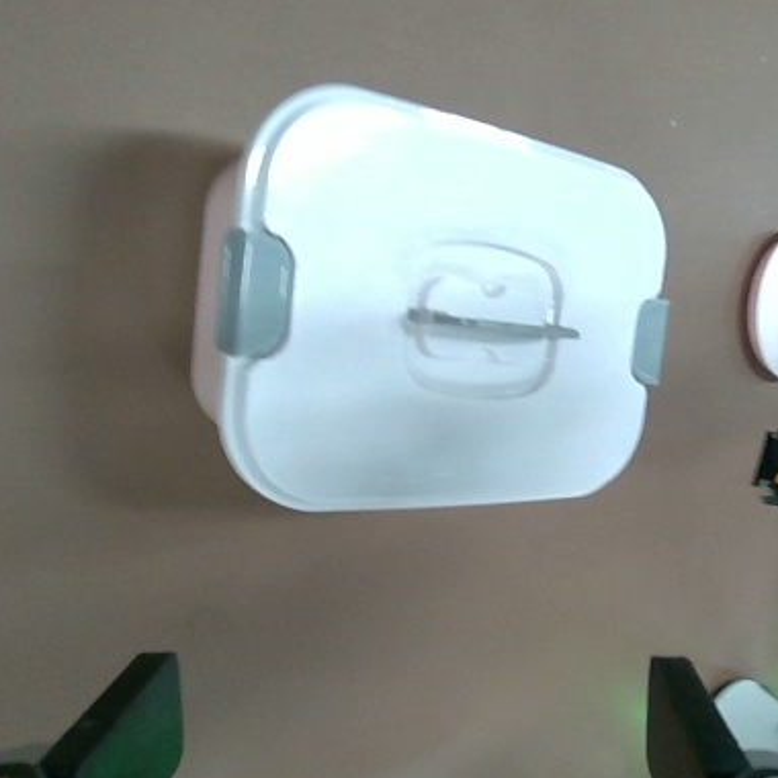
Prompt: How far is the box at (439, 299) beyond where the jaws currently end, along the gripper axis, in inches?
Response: 12.7 in

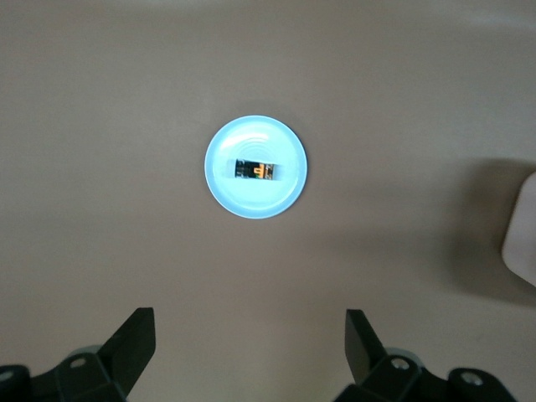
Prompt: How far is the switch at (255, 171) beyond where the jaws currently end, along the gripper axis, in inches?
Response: 16.8 in

